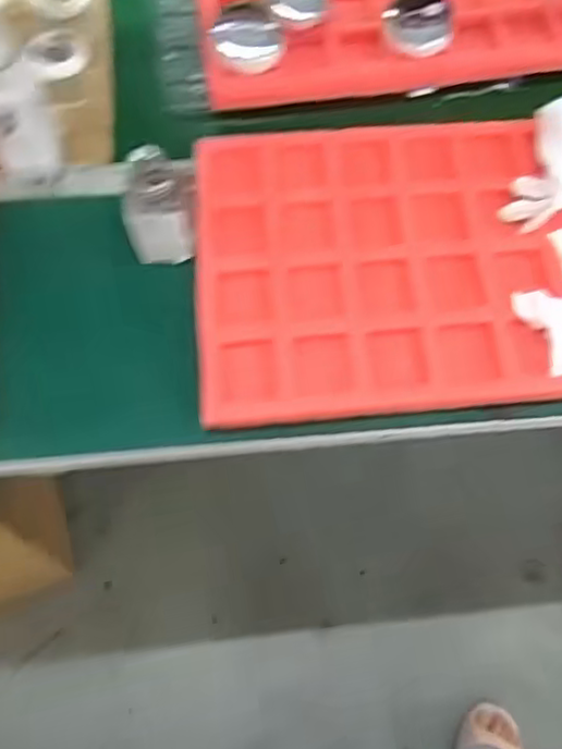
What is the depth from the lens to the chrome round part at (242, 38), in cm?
81.0
